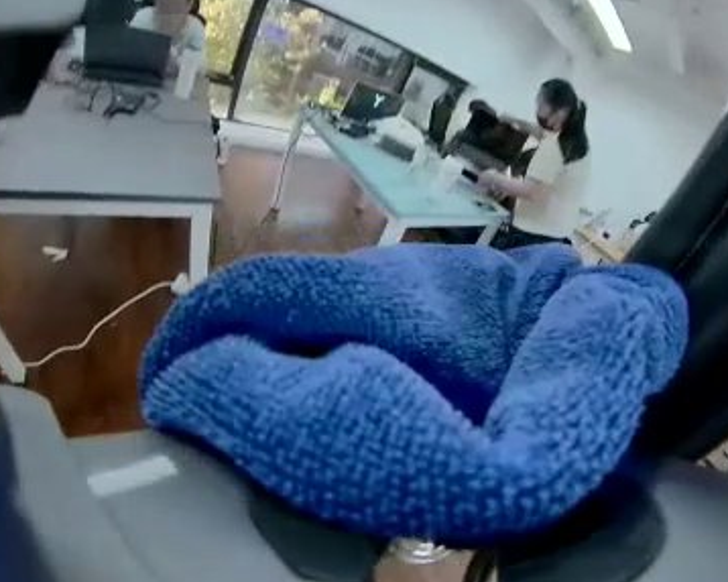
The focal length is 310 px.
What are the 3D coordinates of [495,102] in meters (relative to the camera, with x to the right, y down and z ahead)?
(1.625, -2.487, 3.295)

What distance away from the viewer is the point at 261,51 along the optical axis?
234.5cm

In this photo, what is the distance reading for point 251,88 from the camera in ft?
8.56

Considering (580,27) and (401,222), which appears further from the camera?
(580,27)

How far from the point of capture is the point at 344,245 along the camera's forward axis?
2.06m

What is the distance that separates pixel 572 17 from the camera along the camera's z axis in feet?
6.06

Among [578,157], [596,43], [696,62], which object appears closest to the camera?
[578,157]

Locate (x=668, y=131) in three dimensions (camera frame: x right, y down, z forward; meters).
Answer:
(3.015, -1.559, 1.818)

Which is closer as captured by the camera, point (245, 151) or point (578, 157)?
point (578, 157)

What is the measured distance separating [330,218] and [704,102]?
380.7 cm

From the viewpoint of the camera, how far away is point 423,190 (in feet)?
4.22

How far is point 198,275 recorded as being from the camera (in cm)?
91.4

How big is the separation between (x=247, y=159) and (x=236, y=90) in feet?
2.47

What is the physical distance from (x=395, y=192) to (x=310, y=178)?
5.535ft

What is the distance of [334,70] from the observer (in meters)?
2.68

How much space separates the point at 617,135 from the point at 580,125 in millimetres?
2465

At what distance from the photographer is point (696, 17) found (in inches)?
34.81
